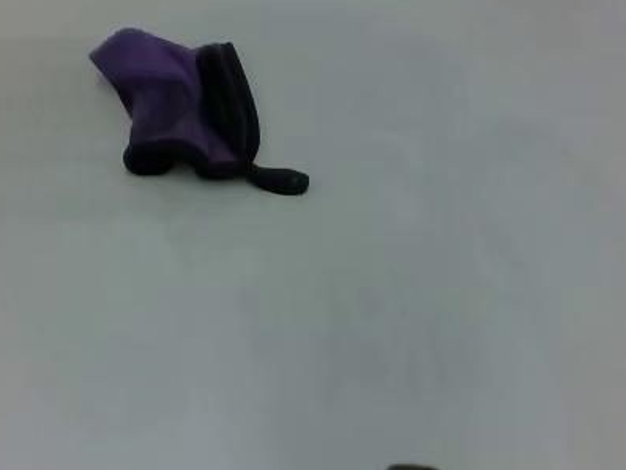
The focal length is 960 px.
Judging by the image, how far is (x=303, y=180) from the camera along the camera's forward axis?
0.60m

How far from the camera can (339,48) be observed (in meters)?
0.67

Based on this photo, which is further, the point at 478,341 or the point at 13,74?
the point at 13,74

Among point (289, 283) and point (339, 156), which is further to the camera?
point (339, 156)

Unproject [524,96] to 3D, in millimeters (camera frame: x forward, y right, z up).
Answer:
(650, 139, 91)

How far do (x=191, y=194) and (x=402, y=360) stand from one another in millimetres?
167

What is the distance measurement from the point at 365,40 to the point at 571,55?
0.458 ft

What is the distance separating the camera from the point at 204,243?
1.864ft

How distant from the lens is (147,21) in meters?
0.68

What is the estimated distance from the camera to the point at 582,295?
56.1cm

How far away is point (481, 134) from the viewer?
629 mm

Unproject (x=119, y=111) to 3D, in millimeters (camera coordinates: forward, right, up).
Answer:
(626, -127, 81)

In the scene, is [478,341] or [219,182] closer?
[478,341]

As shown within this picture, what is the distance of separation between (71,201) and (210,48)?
0.442ft

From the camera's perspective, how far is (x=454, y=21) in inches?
27.10

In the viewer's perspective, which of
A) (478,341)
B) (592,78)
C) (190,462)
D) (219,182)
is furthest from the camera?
(592,78)

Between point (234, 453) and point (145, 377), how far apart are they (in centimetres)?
6.5

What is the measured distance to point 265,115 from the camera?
0.63 metres

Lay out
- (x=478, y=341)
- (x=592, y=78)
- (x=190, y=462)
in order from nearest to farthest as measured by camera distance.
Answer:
1. (x=190, y=462)
2. (x=478, y=341)
3. (x=592, y=78)

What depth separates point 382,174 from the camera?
23.84 inches

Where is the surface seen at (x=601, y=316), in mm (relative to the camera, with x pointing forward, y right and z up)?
(554, 162, -46)

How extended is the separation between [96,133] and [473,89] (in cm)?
25.0

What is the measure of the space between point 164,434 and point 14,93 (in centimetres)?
26.7
